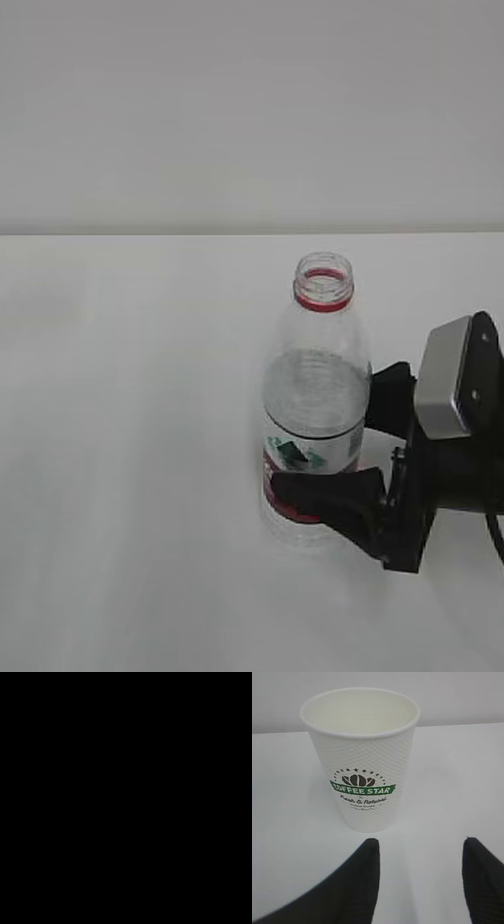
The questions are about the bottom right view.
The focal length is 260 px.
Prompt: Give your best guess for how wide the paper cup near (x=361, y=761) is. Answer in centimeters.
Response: About 7.7 centimeters, judging by the image.

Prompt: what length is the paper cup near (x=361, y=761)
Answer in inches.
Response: Around 4.5 inches long.

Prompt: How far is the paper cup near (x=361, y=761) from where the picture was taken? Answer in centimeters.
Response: The depth is 18.8 centimeters.

